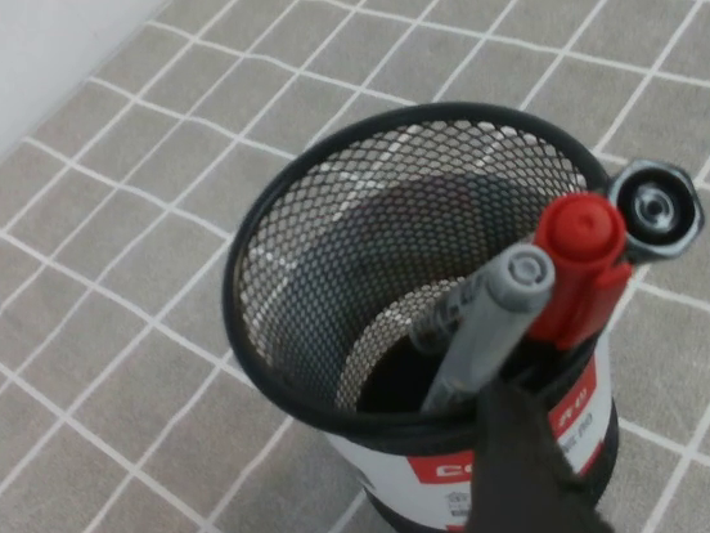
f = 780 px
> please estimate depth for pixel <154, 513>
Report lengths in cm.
I'd say 26.6 cm.
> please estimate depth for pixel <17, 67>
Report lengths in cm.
I'd say 40.4 cm.
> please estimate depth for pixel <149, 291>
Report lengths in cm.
I'd say 32.7 cm.
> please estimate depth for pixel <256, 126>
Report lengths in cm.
I'd say 36.9 cm.
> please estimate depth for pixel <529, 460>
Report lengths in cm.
I'd say 9.0 cm.
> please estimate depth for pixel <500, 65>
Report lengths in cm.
I'd say 34.5 cm.
